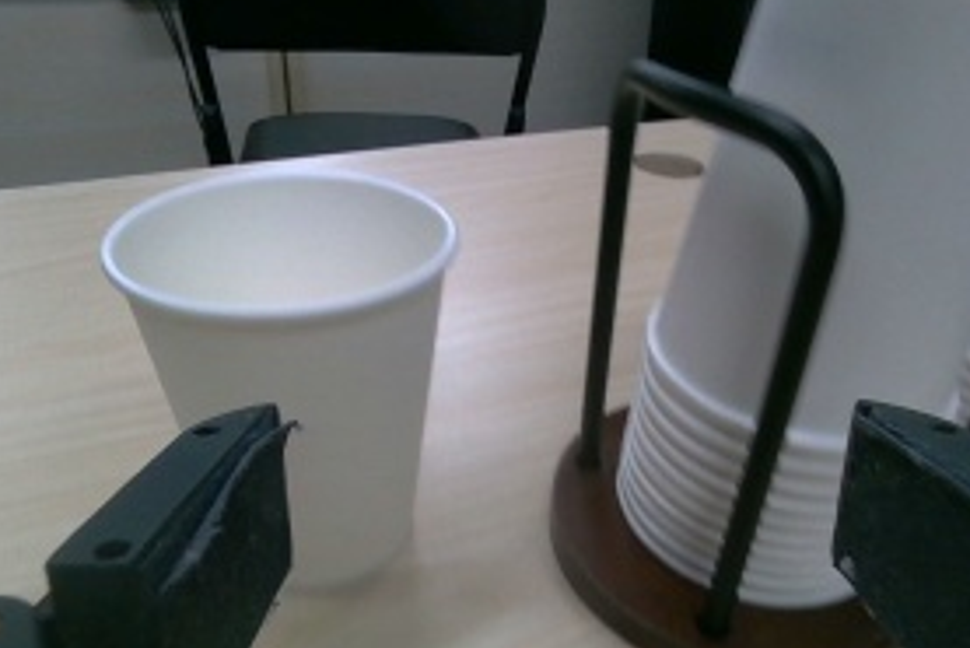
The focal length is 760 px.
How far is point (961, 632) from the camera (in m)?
0.067
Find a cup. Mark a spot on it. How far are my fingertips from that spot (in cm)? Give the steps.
Where the fingertips would meet: at (555, 450), depth ≈ 11.4 cm
Cup: at (274, 267), depth ≈ 20.1 cm
Forward = object depth - fingertip depth = 20.1 - 11.4 = 8.7 cm
Right of the fingertips ≈ -6.7 cm
Down from the fingertips ≈ -4.2 cm
Total distance = sqrt(forward^2 + right^2 + down^2) = sqrt(8.7^2 + (-6.7)^2 + (-4.2)^2) = 11.8 cm
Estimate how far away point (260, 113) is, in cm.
145.6
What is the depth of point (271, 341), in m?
0.152
